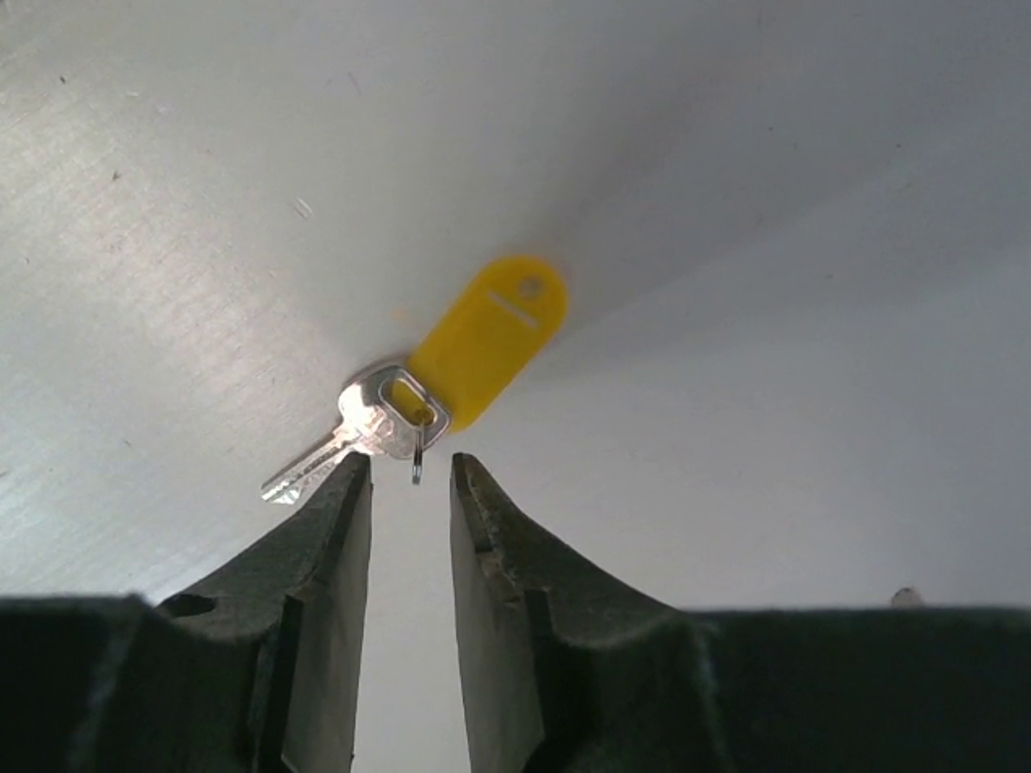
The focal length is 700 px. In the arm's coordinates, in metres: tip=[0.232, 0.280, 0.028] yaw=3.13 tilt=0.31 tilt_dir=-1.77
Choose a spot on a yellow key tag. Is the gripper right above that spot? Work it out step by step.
Yellow key tag: pixel (499, 325)
Spot straight below the gripper: (403, 410)
Gap right in the picture ≈ 0.022 m
Gap up in the picture ≈ 0.022 m
Picture right, in the arm's axes = (cos(yaw), sin(yaw)) = (cos(3.13), sin(3.13)) = (-1.000, 0.012)
Picture up, in the arm's axes = (-sin(yaw), cos(yaw)) = (-0.012, -1.000)
Move = gap right × picture right + gap up × picture up = 0.022 × (-1.000, 0.012) + 0.022 × (-0.012, -1.000) = (-0.022, -0.022) m
Goal = tip + move = (0.232, 0.280) + (-0.022, -0.022) = (0.210, 0.258) m
Length of the move = √((-0.022)² + (-0.022)²) = 0.031 m
Lined up (within 0.02 m)? 0.031 ≥ 0.02, so no
